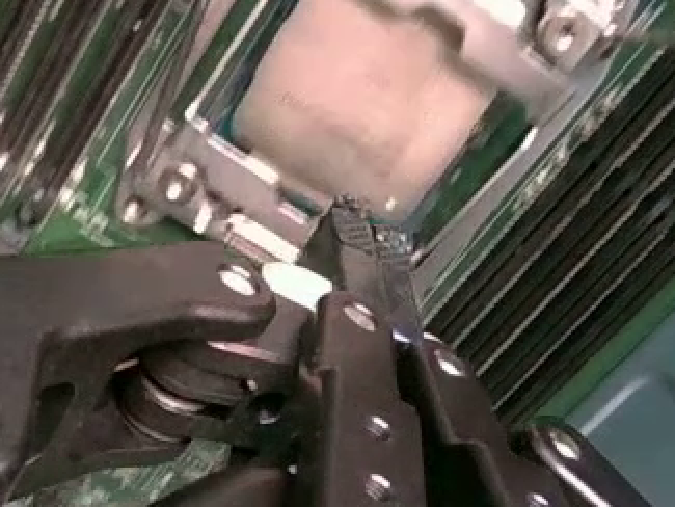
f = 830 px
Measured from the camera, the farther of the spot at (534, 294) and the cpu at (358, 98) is the spot at (534, 294).
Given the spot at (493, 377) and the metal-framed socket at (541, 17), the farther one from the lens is the spot at (493, 377).
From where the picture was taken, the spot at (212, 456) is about 21.4 cm away.
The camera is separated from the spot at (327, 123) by 16.9 cm.
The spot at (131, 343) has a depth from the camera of 9.4 cm.
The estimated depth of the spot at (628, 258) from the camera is 19.2 cm.
